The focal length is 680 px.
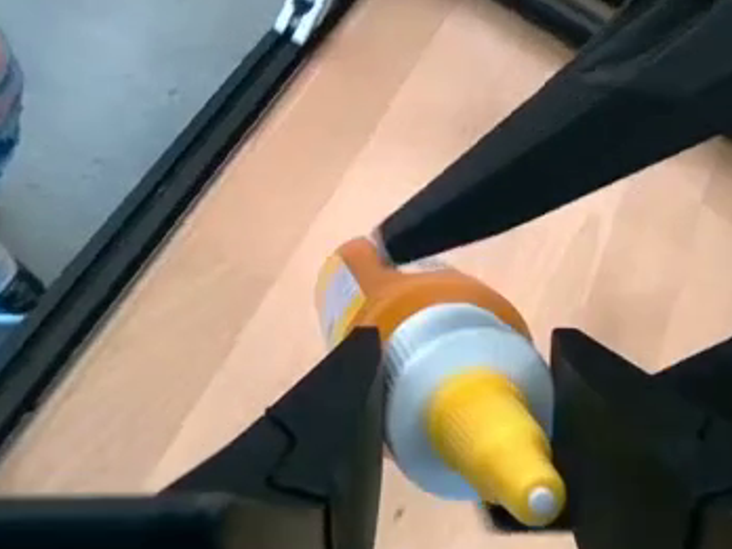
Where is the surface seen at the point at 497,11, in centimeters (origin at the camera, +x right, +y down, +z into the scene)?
(8.2, -16.4, 41.5)

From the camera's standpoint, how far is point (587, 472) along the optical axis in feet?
0.280

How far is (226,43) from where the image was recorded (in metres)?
1.317

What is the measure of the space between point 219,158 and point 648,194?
240mm

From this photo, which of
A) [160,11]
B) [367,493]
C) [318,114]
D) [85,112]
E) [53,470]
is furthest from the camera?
[160,11]

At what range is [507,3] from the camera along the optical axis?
41.5 cm

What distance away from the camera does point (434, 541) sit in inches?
11.33

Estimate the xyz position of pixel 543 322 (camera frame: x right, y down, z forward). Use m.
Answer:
(0.089, 0.024, 0.338)

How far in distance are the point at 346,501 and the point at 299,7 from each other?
1.125 feet

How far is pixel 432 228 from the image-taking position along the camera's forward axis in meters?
0.088

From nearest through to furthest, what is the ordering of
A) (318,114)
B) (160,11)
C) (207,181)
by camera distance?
(207,181)
(318,114)
(160,11)

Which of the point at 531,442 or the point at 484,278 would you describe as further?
the point at 484,278

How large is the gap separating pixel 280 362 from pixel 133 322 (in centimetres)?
6.4

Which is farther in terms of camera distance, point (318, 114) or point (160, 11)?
point (160, 11)

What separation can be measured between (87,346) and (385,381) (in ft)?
0.728

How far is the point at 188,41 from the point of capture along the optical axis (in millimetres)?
1303

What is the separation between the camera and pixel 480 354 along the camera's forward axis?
0.100 meters

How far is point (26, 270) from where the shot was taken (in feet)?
3.559

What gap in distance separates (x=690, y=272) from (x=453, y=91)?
0.167m

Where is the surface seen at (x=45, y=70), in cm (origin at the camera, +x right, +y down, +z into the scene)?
(-56.3, -36.1, 122.3)

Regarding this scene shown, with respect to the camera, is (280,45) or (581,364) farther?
(280,45)

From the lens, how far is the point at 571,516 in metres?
0.092

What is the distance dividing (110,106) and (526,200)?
1.263 meters
